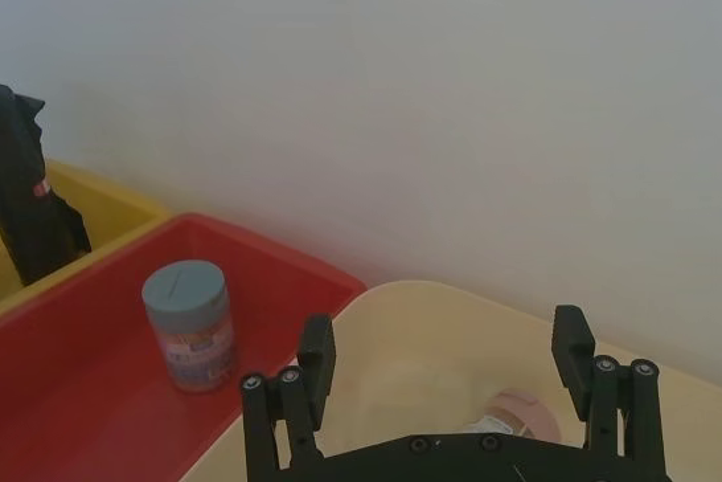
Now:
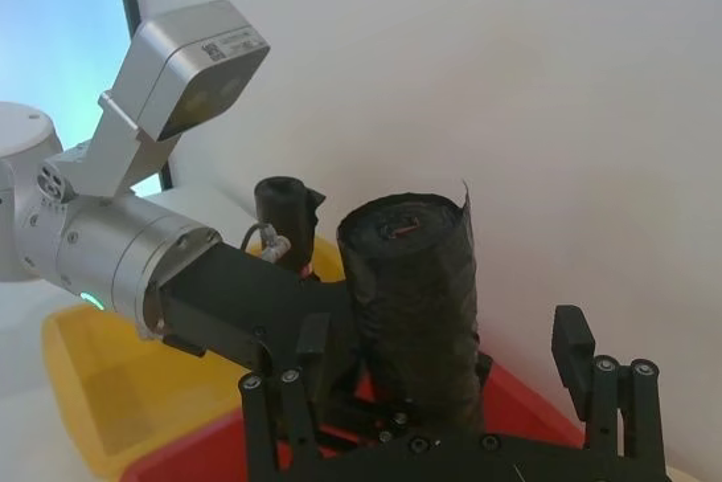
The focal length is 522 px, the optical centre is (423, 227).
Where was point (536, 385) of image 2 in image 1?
[314, 256]
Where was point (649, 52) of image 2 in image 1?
out of view
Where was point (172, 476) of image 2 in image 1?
out of view
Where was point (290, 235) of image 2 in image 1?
[5, 146]
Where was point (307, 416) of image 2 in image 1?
on the gripper
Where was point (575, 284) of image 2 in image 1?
[323, 142]
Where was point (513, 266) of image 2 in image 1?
[267, 142]
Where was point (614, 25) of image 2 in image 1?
out of view
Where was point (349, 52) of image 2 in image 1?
out of view
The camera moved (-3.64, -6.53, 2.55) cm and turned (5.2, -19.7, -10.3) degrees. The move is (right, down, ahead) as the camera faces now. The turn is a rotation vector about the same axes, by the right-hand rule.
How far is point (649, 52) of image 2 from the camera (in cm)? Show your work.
Match in image 1: out of view, so can't triangulate
Depth by eye ≈ 27.7 cm
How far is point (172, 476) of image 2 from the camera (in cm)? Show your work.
Match in image 1: out of view, so can't triangulate
Depth by eye ≈ 31.4 cm
